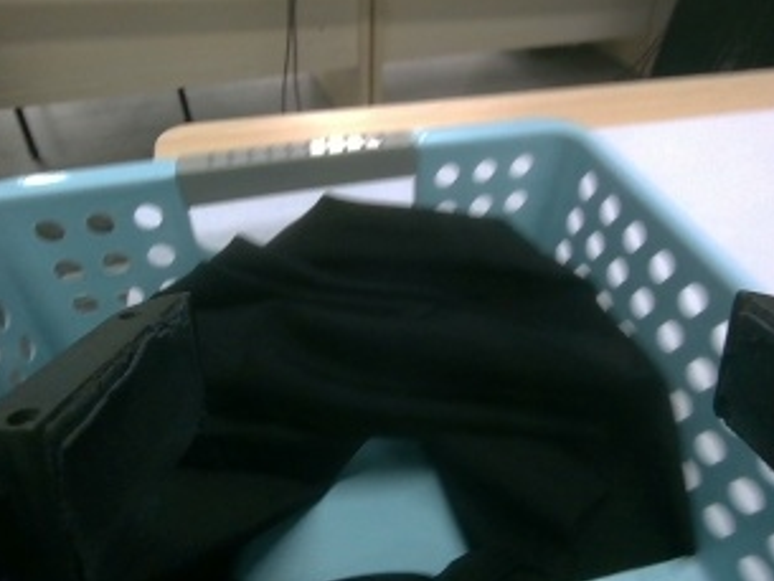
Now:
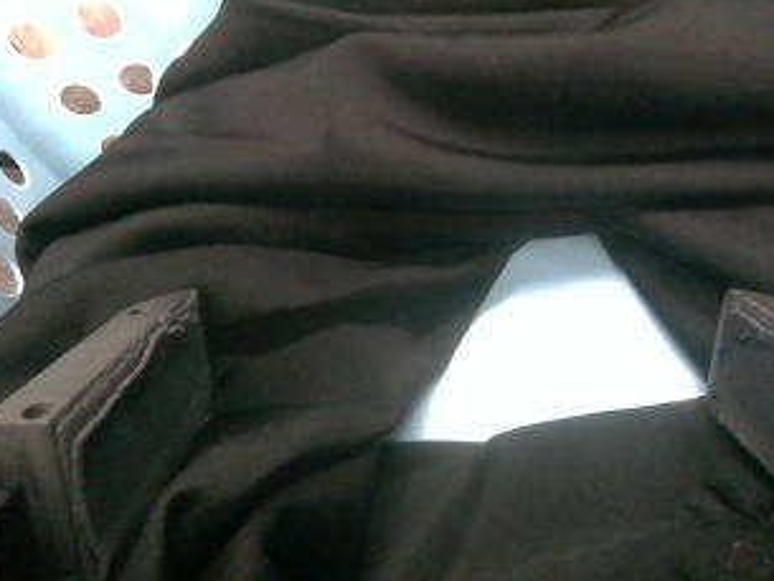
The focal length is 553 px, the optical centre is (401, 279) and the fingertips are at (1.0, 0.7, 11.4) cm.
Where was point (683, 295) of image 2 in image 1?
[466, 492]
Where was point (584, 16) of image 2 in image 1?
[414, 307]
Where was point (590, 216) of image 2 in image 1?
[412, 427]
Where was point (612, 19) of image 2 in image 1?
[432, 312]
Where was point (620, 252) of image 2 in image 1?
[434, 453]
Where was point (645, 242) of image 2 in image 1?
[446, 452]
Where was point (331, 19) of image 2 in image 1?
[264, 288]
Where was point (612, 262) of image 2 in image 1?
[429, 459]
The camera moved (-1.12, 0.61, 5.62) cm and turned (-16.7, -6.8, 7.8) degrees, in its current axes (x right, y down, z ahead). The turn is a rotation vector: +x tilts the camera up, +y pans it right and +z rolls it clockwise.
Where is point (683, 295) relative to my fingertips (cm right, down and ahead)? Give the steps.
In image 1: (466, 492)
Lens distortion: small
Corrected for the turn = (466, 492) rotated by (16.7, 6.8, -7.8) degrees = (544, 310)
Parallax in x = 544 - 683 = -139 px
Pixels from centre = 544 - 401 = 143 px
Depth = (focal length * move right - pixels from centre * move ahead) / parallax = (553 * (-1.12) - 143 * 5.62) / (-139) = (-619.36 - 803.66) / (-139) = -1423.02 / (-139) = 10.2 cm
Right of the camera = (x - centre x) * depth / focal length = (683 - 401) * 10.2 / 553 = 5.2 cm
Down from the camera = (y - centre y) * depth / focal length = (295 - 279) * 10.2 / 553 = 0.3 cm
From the fingertips = (right, down, depth) - fingertips = (5.2, 0.3, 10.2) - (1.0, 0.7, 11.4) = (4.2, -0.4, -1.2) cm
Between the fingers? maybe
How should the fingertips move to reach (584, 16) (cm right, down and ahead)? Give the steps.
In image 1: (414, 307)
Lens distortion: small
Corrected for the turn = (414, 307) rotated by (16.7, 6.8, -7.8) degrees = (474, 136)
Parallax in y = 136 - 16 = 120 px
Pixels from centre = 136 - 279 = -143 px
Depth = (focal length * move down - pixels from centre * move ahead) / parallax = (553 * 0.61 - (-143) * 5.62) / 120 = (337.33 - (-803.66)) / 120 = 1140.99 / 120 = 9.5 cm
Right of the camera = (x - centre x) * depth / focal length = (584 - 401) * 9.5 / 553 = 3.1 cm
Down from the camera = (y - centre y) * depth / focal length = (16 - 279) * 9.5 / 553 = -4.5 cm
From the fingertips = (right, down, depth) - fingertips = (3.1, -4.5, 9.5) - (1.0, 0.7, 11.4) = (2.1, -5.2, -1.9) cm
Between the fingers? no
